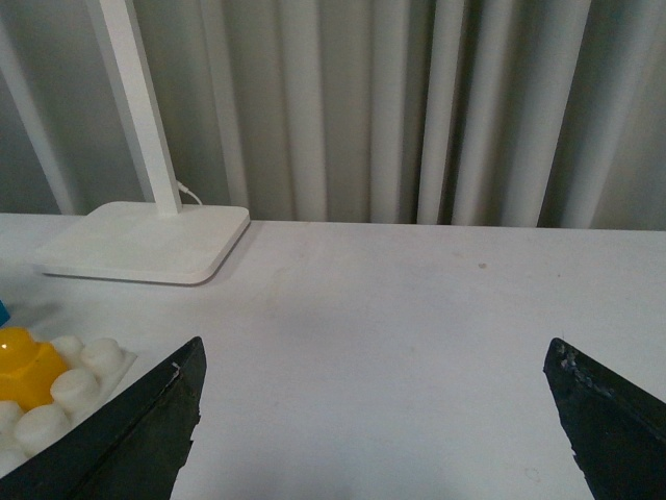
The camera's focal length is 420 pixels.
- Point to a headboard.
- I'd need a view that shows the headboard, and this one doesn't.
